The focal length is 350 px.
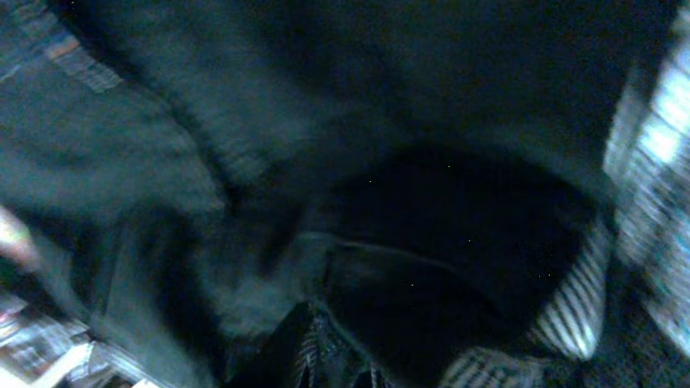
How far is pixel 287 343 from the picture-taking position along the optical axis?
0.227ft

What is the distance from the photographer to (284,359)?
0.210ft

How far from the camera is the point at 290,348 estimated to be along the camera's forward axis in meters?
0.07
